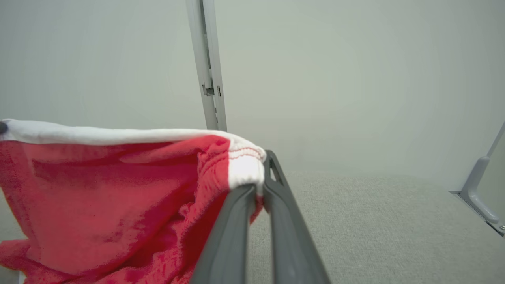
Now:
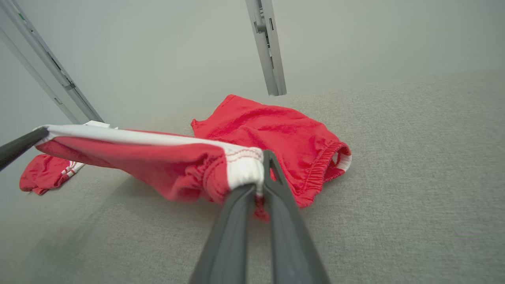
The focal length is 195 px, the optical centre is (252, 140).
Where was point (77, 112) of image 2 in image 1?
out of view
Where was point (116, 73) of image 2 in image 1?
[39, 101]
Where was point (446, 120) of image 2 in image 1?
[351, 251]
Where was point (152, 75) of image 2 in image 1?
[83, 112]
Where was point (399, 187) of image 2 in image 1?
out of view
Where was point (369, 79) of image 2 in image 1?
[305, 154]
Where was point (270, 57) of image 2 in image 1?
[216, 119]
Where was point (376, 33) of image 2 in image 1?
[312, 117]
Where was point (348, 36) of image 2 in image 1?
[288, 115]
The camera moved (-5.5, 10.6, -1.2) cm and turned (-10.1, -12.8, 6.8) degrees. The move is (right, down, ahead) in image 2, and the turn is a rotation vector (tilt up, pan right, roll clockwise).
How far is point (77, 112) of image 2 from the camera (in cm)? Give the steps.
Same point in image 1: out of view, so can't triangulate
Estimated depth ≈ 97.3 cm
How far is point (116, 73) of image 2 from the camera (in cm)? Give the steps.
Same point in image 1: (39, 101)
Lens distortion: too large to triangulate
Estimated depth ≈ 87.9 cm
